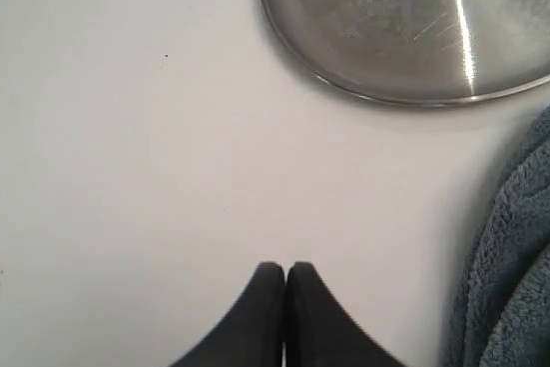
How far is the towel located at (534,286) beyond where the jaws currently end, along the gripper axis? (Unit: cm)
Still 7.3 cm.
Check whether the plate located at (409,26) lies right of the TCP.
yep
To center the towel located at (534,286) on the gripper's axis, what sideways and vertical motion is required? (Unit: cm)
Go 10.3 cm right and 3.5 cm down.
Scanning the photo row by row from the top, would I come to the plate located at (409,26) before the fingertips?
Yep.
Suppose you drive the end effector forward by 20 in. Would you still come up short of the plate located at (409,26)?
nope
